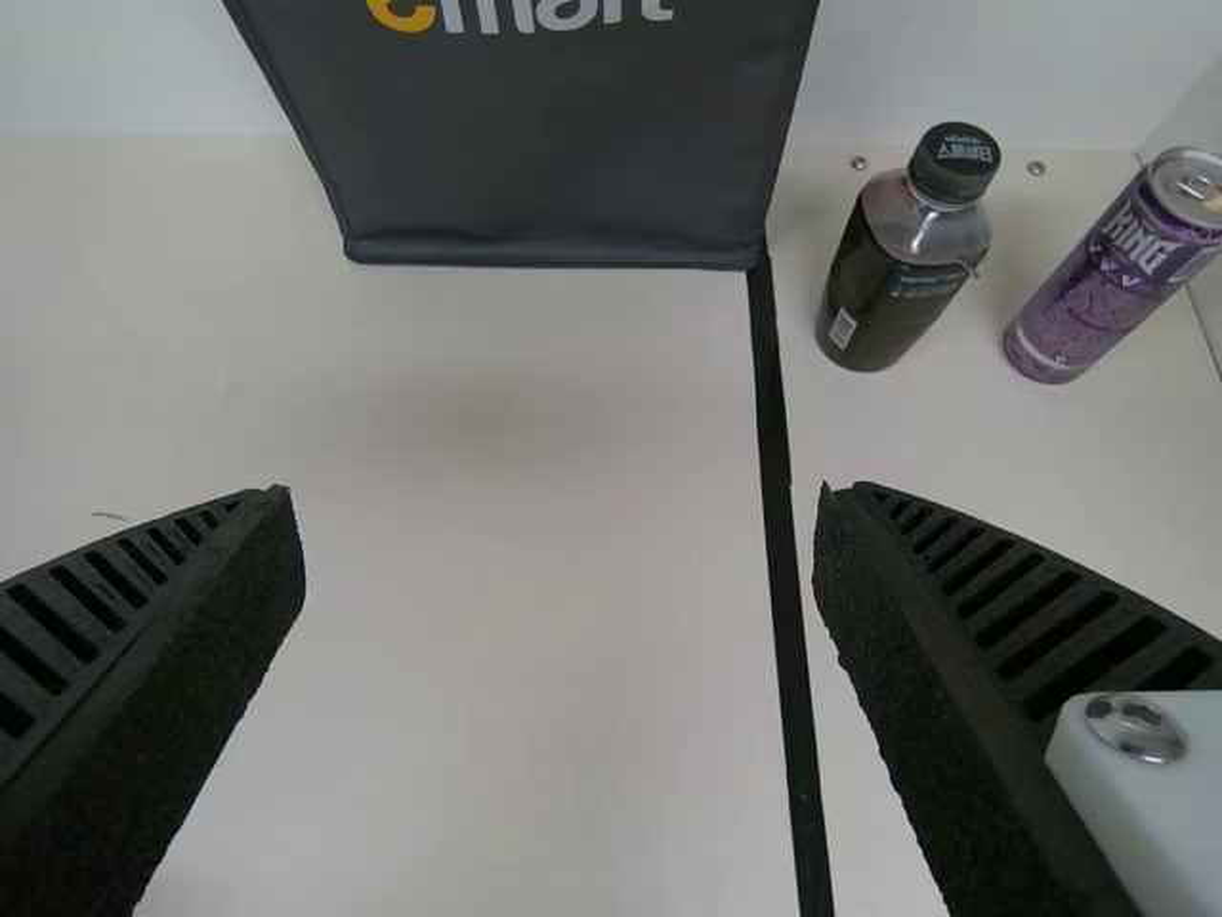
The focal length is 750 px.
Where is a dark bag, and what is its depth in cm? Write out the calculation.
Location: (537, 165)
Opposite edges: (296, 135), (783, 135)
Size in pixels = 783 - 296 = 487 px
Physical size ~ 29.4 cm
Depth = focal length * physical size / size in pixels = 750 * 29.4 / 487 = 45.3 cm
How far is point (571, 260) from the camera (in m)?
0.539
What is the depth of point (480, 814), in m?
0.393
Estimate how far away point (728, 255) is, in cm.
53.6
